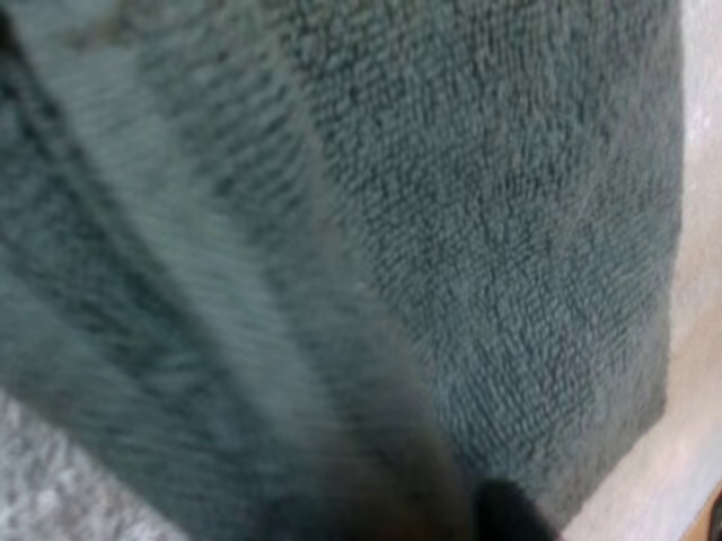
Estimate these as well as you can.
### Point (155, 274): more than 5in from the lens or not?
no

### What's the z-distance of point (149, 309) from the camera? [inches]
3.4

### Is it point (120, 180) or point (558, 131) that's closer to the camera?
point (120, 180)

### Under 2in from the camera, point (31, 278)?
no

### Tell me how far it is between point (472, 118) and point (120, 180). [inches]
2.4

